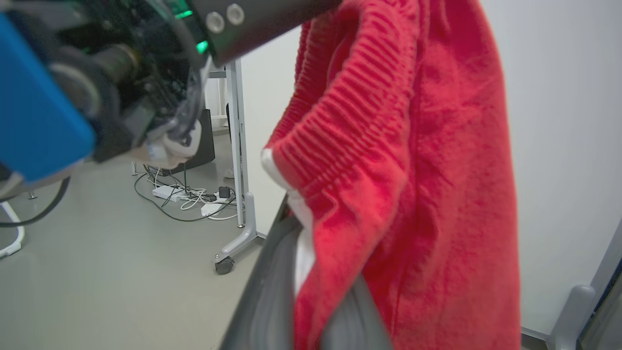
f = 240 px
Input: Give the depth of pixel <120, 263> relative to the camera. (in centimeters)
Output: 88.5
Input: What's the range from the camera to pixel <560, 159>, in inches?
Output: 17.5
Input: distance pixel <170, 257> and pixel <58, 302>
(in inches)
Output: 13.6
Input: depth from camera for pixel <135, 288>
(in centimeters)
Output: 77.5
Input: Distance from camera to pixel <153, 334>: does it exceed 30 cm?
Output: yes
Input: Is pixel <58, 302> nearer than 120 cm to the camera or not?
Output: yes
